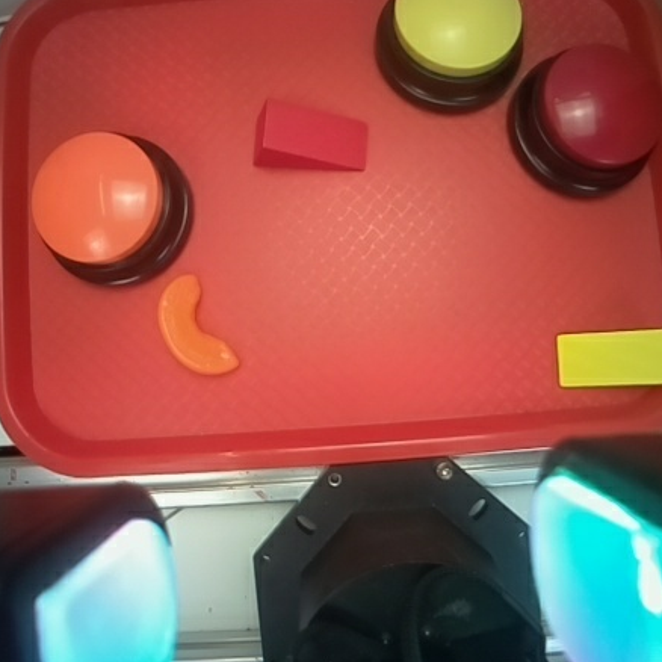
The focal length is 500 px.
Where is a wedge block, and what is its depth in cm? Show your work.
Position in the image: (310, 136)
Edges: (255, 133), (367, 140)
Size in pixels = √((367 - 255)² + (140 - 133)²) = 112 px
Physical size ≈ 6.3 cm
Depth = focal length · physical size / size in pixels = 500 · 6.3 / 112 = 28.1 cm
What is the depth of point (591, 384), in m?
0.278
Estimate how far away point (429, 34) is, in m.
0.259
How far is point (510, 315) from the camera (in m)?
0.286
